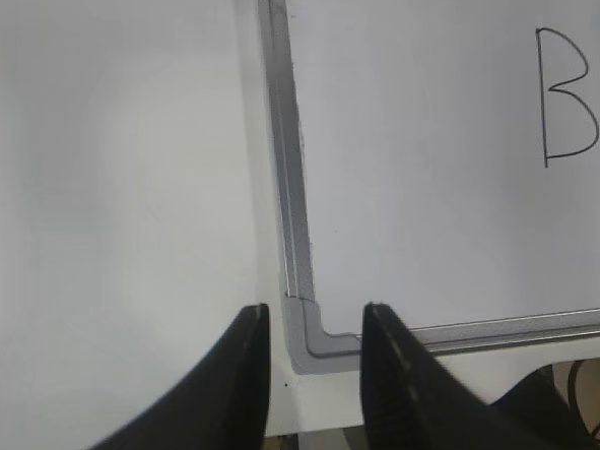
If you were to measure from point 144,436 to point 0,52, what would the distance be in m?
0.354

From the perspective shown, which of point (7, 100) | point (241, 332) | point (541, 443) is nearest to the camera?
point (541, 443)

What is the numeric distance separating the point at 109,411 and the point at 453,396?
33.2 centimetres

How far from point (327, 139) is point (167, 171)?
114mm

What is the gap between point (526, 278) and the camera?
0.368 metres

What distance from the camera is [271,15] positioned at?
34.6 cm

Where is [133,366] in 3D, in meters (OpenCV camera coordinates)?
(-0.115, 0.098, 0.354)

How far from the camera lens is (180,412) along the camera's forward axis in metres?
0.075

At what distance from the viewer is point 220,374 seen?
3.39 inches

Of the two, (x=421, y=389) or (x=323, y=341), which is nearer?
(x=421, y=389)

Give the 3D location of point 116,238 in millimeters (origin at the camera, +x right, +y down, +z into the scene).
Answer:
(-127, 9, 348)

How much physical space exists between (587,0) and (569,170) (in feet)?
0.415

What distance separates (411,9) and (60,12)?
24.3cm

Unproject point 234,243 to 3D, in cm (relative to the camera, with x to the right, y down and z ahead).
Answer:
(-4.7, 1.3, 35.4)

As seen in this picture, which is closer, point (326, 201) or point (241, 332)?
point (241, 332)

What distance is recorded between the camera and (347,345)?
35.6 centimetres

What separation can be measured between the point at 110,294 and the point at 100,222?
4.9cm

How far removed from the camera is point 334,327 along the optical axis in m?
0.358

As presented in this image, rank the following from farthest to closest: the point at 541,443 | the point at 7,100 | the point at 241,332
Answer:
the point at 7,100
the point at 241,332
the point at 541,443

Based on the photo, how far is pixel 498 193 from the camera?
36.4 centimetres

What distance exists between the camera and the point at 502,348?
0.373 meters

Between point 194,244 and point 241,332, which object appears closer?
point 241,332

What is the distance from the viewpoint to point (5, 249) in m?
0.342
